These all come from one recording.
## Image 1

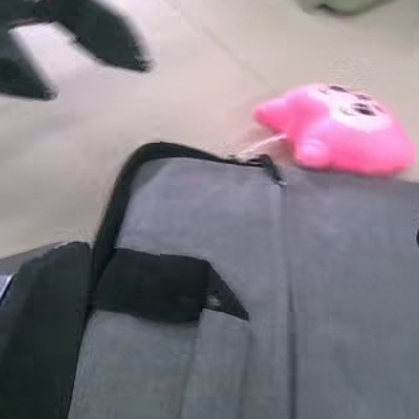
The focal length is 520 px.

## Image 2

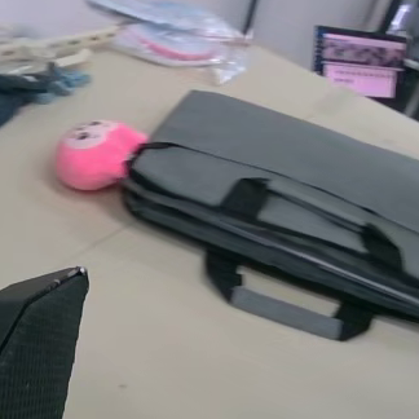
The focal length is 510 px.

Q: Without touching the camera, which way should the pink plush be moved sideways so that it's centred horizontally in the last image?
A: Right.
